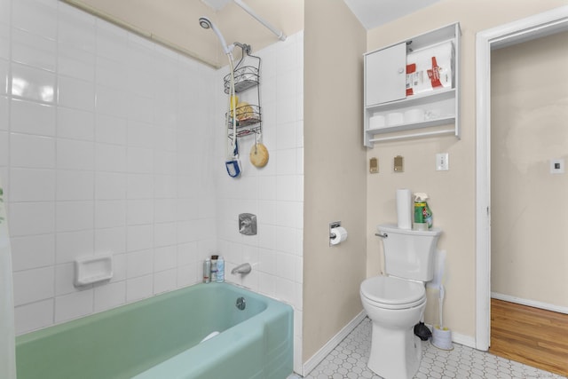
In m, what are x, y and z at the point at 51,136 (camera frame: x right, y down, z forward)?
(-1.06, -0.24, 1.19)

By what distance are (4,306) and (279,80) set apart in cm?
146

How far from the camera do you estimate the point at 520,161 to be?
7.64 ft

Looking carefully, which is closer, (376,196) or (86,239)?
(86,239)

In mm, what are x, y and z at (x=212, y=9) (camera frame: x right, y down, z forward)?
(-526, -1326, 1929)

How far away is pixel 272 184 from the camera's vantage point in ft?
5.19

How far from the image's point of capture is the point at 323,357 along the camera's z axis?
159 cm

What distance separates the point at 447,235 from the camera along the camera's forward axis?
180cm

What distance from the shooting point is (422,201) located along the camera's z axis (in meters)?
1.82

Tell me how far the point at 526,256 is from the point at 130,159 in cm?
320

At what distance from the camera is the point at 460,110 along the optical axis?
170cm

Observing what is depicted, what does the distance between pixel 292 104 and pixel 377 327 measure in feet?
4.46

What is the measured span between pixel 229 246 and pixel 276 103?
1009mm

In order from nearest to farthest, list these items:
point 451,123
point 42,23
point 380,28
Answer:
point 42,23 → point 451,123 → point 380,28

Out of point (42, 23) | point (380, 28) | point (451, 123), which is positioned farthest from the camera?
point (380, 28)

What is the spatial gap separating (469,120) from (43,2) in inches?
93.4

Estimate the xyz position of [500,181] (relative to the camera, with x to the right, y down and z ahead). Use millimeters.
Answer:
(2008, -74, 2424)

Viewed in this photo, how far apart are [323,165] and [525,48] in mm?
2265

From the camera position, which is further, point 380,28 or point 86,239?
point 380,28

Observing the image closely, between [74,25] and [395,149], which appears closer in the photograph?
[74,25]

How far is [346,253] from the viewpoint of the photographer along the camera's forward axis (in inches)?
73.2

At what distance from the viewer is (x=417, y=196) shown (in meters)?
1.87

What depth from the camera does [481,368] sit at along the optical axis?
4.85 feet
